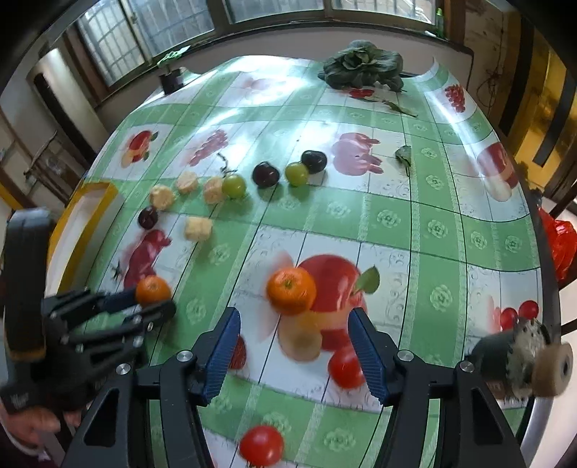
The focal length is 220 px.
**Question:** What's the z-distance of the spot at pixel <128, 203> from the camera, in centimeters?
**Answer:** 27.9

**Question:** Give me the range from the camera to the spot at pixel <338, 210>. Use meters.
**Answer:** 0.206

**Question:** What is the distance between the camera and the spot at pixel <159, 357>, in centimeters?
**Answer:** 16.6

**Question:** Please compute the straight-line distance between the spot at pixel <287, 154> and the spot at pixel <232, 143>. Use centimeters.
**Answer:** 9.6

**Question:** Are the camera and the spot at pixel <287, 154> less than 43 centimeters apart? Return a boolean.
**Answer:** True

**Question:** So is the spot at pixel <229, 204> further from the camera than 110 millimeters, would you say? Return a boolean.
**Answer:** True

